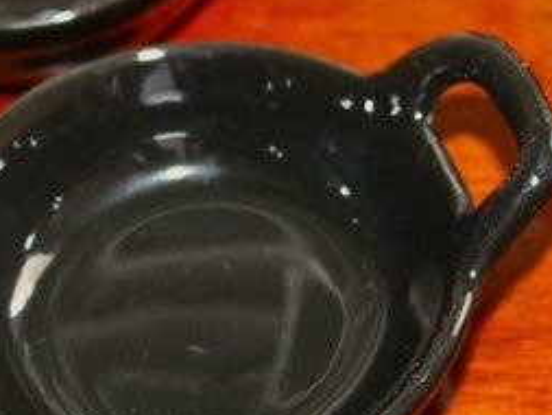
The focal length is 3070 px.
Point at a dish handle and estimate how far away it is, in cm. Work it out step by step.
Position in the image: (516, 112)
Edge pixels: (448, 36), (524, 226)
Apparent span = sqrt((524 - 448)**2 + (226 - 36)**2) = 205 px
Actual span ~ 3.8 cm
Depth = focal length * actual span / apparent span = 3070 * 3.8 / 205 = 56.9 cm
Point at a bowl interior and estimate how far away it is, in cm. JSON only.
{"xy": [195, 265], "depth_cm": 58.7}
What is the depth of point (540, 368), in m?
0.581
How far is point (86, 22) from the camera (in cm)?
60.0
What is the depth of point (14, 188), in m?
0.583
